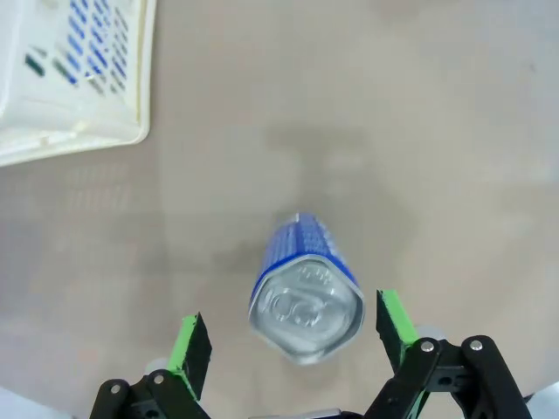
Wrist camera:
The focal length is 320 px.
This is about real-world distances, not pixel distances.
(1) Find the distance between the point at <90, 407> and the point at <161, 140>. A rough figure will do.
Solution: They're about 0.31 metres apart.
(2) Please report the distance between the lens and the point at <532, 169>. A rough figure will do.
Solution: It's 0.27 metres away.
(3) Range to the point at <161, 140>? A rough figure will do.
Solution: I'd estimate 0.25 metres.
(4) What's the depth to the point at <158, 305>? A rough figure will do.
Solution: Its depth is about 0.27 metres.
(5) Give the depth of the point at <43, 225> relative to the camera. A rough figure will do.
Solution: About 0.25 metres from the camera.
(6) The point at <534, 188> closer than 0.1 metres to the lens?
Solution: no
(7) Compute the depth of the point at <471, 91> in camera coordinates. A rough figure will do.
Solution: Maybe 0.26 metres.
